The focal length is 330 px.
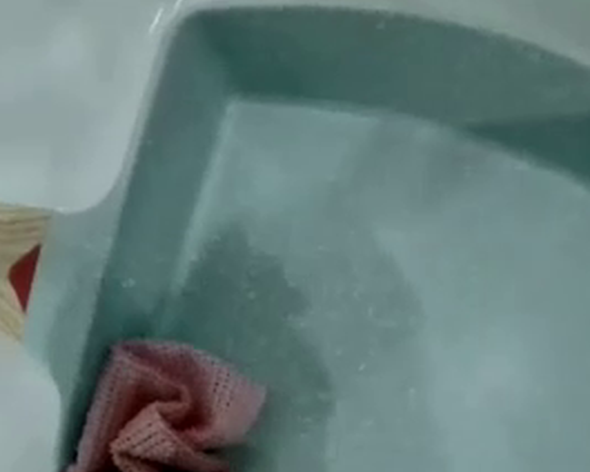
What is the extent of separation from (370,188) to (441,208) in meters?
0.021

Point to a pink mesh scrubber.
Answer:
(163, 410)

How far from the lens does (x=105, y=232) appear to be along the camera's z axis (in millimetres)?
72

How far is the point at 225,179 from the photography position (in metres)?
0.108

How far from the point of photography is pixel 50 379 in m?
0.066

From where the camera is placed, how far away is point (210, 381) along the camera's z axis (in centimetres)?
9.6

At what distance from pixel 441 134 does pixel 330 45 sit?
0.134 feet

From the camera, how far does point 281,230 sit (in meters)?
0.104

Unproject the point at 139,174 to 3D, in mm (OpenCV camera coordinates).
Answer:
(-37, -16, 77)

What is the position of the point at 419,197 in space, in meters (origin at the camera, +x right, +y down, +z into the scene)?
(0.036, -0.011, 0.103)

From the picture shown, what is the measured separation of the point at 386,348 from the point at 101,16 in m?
0.188

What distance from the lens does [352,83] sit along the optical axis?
9.6cm

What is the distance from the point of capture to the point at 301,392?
3.76 inches

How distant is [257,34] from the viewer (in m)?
0.085

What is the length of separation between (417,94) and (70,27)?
0.155m

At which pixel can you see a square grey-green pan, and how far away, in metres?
(446, 299), 0.098 metres

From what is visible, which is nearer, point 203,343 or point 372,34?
point 372,34

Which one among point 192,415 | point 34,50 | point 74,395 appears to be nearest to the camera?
point 74,395

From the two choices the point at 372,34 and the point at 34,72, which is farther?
the point at 34,72
